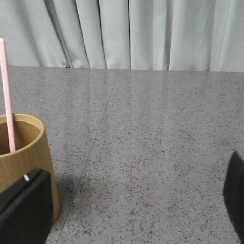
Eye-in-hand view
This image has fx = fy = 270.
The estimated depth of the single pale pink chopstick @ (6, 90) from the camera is 0.322 meters.
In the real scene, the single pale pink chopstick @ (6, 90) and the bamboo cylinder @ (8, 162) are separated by 0.093 meters, point to point.
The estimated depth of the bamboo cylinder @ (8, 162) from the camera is 0.273 meters.
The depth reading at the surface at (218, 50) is 0.723 meters.
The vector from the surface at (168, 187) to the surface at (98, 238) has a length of 0.123 meters.
